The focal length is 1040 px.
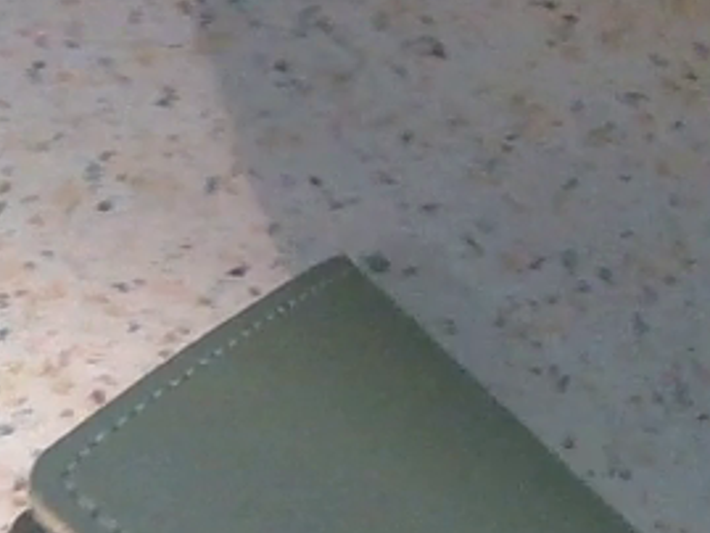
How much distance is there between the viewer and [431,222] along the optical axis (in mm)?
173

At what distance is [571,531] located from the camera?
14.0 centimetres

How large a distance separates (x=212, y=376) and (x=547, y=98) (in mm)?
84

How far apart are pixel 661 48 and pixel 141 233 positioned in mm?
89

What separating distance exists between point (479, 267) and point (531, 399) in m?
0.023

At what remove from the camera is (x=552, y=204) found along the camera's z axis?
172mm

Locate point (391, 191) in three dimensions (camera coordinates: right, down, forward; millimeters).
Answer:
(6, -12, 174)

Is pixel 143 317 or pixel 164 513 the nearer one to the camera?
pixel 164 513

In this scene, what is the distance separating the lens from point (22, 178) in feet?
0.583

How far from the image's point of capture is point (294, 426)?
12.0 cm

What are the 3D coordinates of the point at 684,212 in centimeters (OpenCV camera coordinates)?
(5.1, -0.8, 17.1)

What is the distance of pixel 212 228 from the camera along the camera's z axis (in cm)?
17.5

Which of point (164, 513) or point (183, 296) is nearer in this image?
point (164, 513)

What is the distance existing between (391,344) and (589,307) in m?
0.036

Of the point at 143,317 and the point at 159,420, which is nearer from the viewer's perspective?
the point at 159,420

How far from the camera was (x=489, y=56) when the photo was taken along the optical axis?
0.176 metres

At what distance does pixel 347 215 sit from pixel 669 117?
53 millimetres

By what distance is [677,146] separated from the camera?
0.173 metres

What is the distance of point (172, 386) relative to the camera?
0.113 m

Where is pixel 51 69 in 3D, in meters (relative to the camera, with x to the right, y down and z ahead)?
(-0.053, -0.034, 0.180)

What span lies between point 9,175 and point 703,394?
0.396 ft
